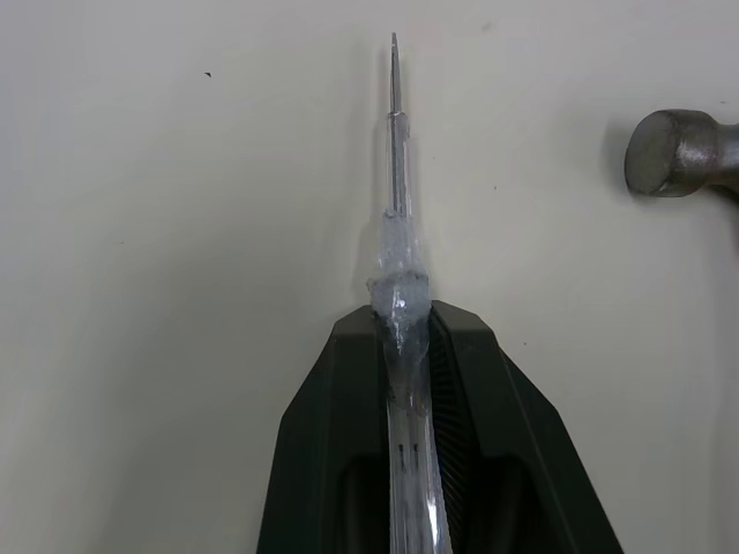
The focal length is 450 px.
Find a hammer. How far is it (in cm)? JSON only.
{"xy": [681, 152], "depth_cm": 10.0}
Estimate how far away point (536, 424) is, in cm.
6.3
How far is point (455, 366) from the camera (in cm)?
7.0
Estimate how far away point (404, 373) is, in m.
0.09
